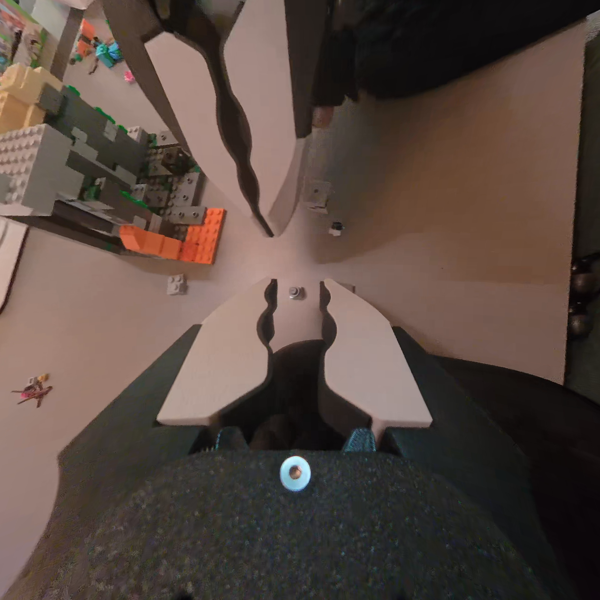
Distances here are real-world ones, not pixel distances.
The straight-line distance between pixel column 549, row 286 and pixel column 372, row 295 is 8.6 cm.
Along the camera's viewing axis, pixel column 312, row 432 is 13.7 cm out.
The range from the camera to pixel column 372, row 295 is 15.8 cm.
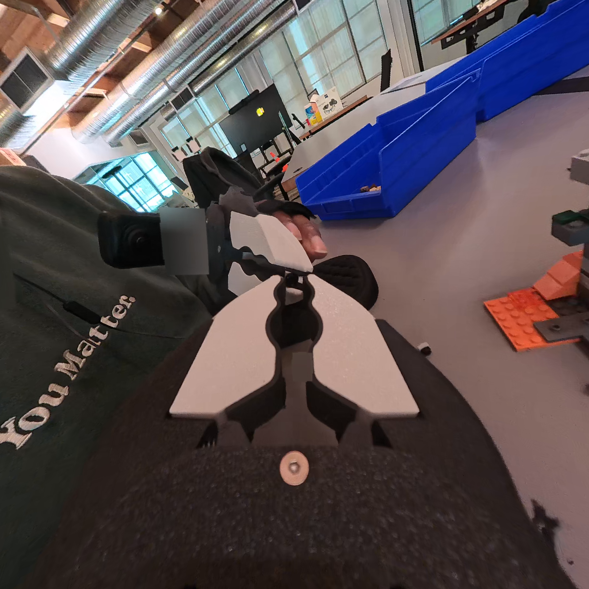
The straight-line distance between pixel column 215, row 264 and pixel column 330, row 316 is 15.5 cm.
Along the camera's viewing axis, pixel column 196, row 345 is 8.3 cm out.
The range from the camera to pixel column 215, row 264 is 22.2 cm.
